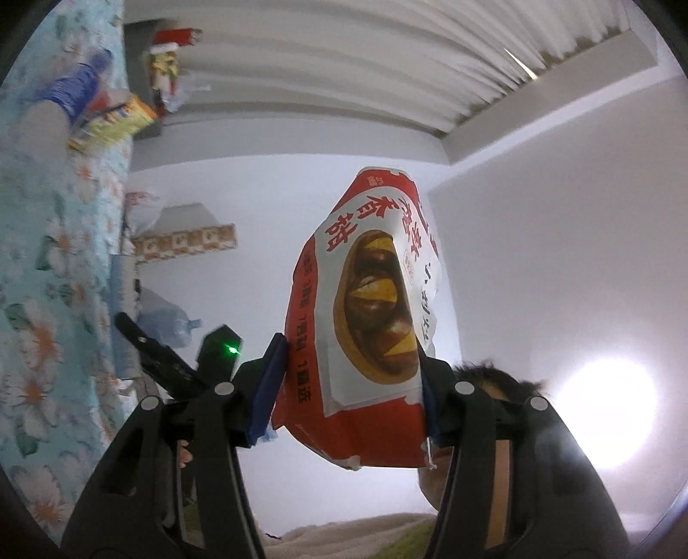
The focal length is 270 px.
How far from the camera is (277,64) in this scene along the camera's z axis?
1019 millimetres

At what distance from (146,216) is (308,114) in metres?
1.185

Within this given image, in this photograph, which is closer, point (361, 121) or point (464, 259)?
point (361, 121)

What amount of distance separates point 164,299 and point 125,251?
1.572 feet

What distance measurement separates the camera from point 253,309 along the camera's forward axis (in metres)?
1.733

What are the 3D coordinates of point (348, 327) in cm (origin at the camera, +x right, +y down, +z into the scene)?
(0.1, 2.0, 9.7)

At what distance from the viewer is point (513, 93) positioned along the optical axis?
49.66 inches

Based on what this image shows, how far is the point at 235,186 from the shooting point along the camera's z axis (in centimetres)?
153.5

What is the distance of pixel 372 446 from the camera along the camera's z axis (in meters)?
0.082

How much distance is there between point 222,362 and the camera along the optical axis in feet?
0.845

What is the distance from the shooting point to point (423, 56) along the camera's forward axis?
104.2 cm

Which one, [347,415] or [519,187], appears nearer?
[347,415]

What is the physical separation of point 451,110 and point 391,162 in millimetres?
666

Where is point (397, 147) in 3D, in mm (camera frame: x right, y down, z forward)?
(367, -901, 1705)

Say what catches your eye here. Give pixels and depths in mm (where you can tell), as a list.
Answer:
- red-and-white snack bag (365,317): 97 mm
- flowered tablecloth (51,266)

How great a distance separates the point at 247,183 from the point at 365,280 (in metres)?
1.679

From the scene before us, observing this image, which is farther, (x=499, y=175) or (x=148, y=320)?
(x=499, y=175)

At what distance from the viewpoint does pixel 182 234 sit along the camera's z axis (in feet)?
4.508
